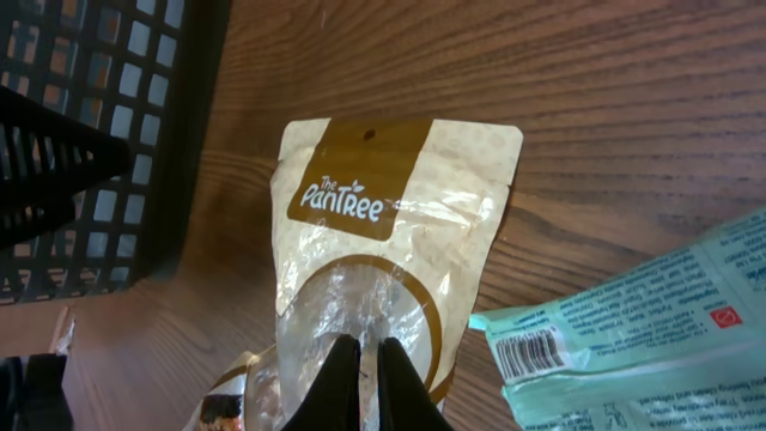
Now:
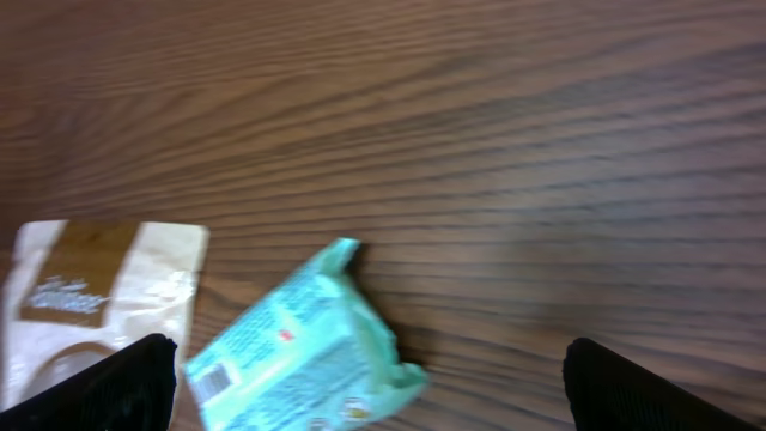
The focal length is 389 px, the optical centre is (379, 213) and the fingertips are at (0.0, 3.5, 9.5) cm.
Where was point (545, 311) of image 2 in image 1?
out of view
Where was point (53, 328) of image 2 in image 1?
[327, 233]
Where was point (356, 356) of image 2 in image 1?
out of view
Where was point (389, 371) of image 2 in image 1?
out of view
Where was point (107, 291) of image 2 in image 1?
[391, 197]
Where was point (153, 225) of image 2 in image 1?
[448, 124]
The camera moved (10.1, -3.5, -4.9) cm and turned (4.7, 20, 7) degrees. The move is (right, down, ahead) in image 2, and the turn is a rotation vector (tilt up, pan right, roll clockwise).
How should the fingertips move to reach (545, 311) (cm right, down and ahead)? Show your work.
Same point in image 1: out of view, so can't triangulate
Depth ≈ 15.5 cm
Right of the camera = (x − centre x) × depth / focal length = (545 − 379) × 15.5 / 389 = 6.6 cm
Down from the camera = (y − centre y) × depth / focal length = (311 − 213) × 15.5 / 389 = 3.9 cm
From the fingertips = (right, down, depth) − fingertips = (6.6, 3.9, 15.5) − (0.0, 3.5, 9.5) = (6.6, 0.4, 6.0) cm
Would closing now pinch that exact spot? no
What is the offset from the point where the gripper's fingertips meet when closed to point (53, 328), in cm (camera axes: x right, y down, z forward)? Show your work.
Same point in image 1: (327, 233)
Lens distortion: small
With the camera's turn undone = (327, 233) rotated by (-4.7, -20, -7) degrees = (180, 286)
Parallax in x = 180 − 53 = 127 px
Pixels from centre = 180 − 379 = -199 px
Depth = (focal length × move right − pixels from centre × move ahead) / parallax = (389 × 10.1 − (-199) × (-4.9)) / 127 = (3928.9 − 975.1) / 127 = 2953.8 / 127 = 23.3 cm
Right of the camera ≈ -19.8 cm
Down from the camera ≈ 7.0 cm
From the fingertips = (right, down, depth) − fingertips = (-19.8, 7.0, 23.3) − (0.0, 3.5, 9.5) = (-19.8, 3.5, 13.8) cm
Would closing now pinch that exact spot? no
